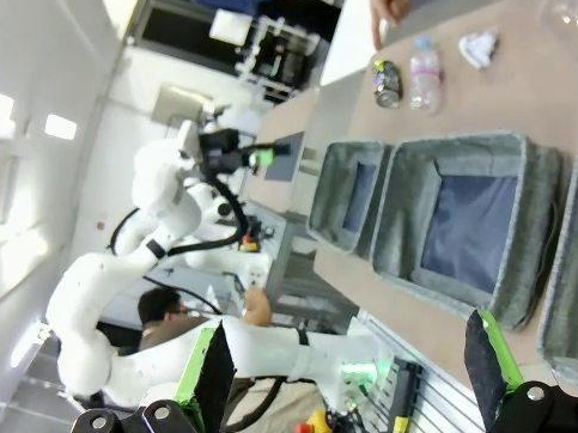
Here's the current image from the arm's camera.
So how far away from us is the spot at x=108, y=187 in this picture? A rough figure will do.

6.0 m

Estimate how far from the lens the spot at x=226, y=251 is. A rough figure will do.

2.1 m

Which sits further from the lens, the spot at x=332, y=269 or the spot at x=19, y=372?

the spot at x=19, y=372

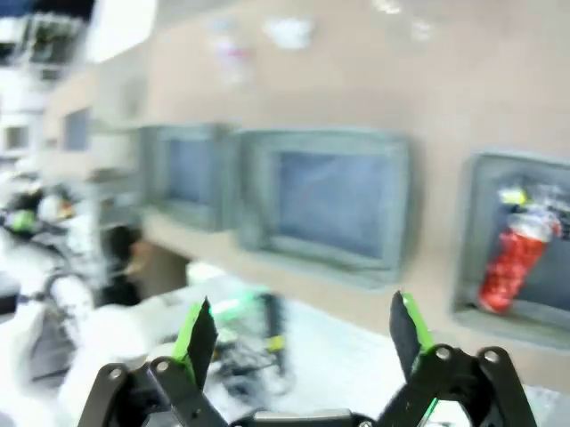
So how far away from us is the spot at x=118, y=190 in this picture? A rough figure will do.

1.9 m

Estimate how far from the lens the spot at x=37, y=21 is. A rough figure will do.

3.0 m

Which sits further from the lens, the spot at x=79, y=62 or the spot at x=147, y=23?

the spot at x=79, y=62

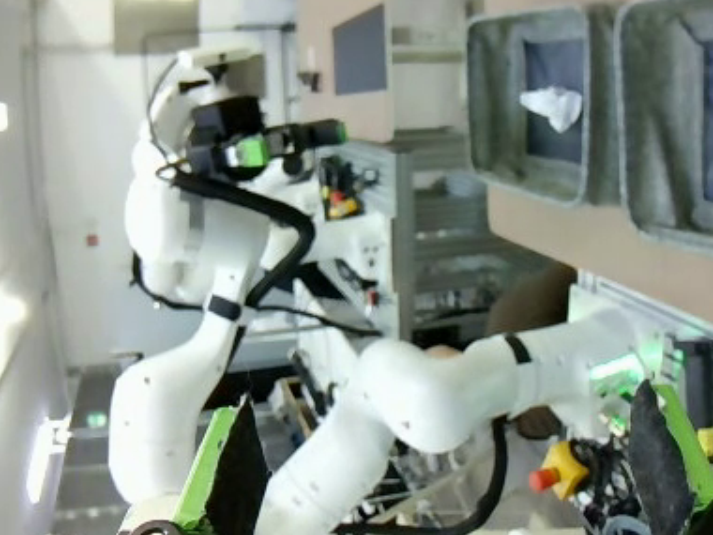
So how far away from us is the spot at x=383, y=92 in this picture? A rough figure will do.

1.9 m

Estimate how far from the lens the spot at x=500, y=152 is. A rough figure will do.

1.0 m

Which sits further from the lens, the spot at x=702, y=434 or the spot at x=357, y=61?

the spot at x=357, y=61

